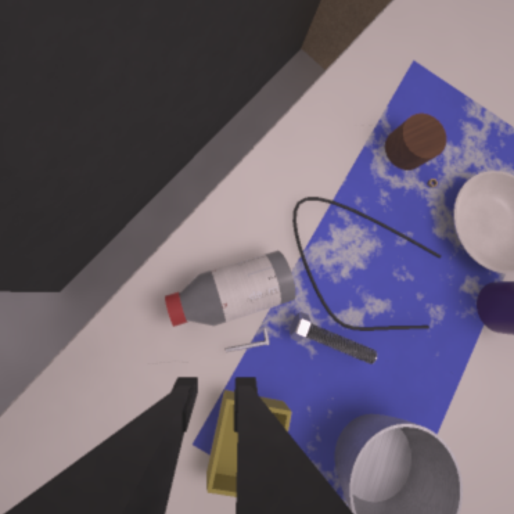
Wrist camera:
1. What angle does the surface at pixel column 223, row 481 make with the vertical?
1 deg
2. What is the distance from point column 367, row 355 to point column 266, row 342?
0.103 m
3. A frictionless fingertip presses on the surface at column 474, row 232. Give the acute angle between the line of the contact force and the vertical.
1 deg
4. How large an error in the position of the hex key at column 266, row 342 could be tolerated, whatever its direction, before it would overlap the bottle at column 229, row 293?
0.024 m
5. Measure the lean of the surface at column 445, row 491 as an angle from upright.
8 deg
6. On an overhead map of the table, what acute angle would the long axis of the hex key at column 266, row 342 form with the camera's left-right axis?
10 deg
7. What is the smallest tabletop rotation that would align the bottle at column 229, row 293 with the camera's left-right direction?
17 deg
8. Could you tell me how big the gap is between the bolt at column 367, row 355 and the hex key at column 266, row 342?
0.022 m
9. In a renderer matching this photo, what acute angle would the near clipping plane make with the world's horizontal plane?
12 deg
